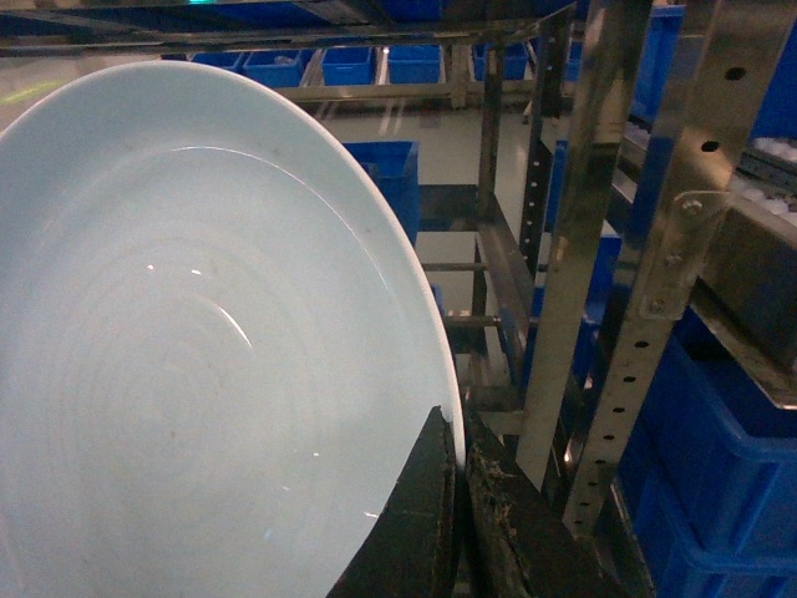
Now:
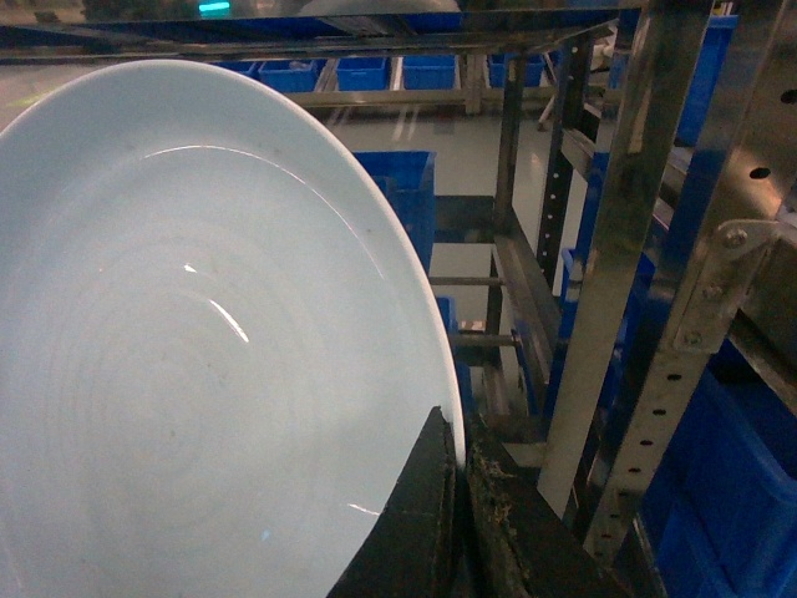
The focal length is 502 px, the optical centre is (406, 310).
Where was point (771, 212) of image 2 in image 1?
[722, 183]
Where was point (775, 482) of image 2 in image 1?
[735, 441]
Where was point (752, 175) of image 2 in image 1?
[703, 148]
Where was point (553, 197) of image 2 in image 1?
[534, 185]
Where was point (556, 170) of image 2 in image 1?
[535, 158]
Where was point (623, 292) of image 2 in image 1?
[589, 260]
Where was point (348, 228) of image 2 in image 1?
moved
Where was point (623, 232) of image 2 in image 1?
[586, 203]
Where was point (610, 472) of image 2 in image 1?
[587, 440]
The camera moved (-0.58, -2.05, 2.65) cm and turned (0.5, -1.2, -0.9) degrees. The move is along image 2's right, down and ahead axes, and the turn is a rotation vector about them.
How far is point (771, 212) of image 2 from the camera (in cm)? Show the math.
Match in image 1: (722, 183)
Lens distortion: small
Without the rotation = (722, 183) rotated by (-0.5, 1.2, 0.9) degrees = (738, 191)
Disparity in x = 738 - 771 = -33 px
Pixels from centre = 738 - 406 = 332 px
Depth = (focal length × move right - pixels from centre × move ahead) / disparity = (502 × (-0.58) - 332 × 2.65) / (-33) = (-291.16 - 879.8) / (-33) = -1170.96 / (-33) = 35.5 cm
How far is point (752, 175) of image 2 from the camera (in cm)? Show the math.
Match in image 1: (703, 148)
Lens distortion: small
Without the rotation = (703, 148) rotated by (-0.5, 1.2, 0.9) degrees = (719, 156)
Disparity in x = 719 - 752 = -33 px
Pixels from centre = 719 - 406 = 313 px
Depth = (focal length × move right - pixels from centre × move ahead) / disparity = (502 × (-0.58) - 313 × 2.65) / (-33) = (-291.16 - 829.45) / (-33) = -1120.61 / (-33) = 34.0 cm
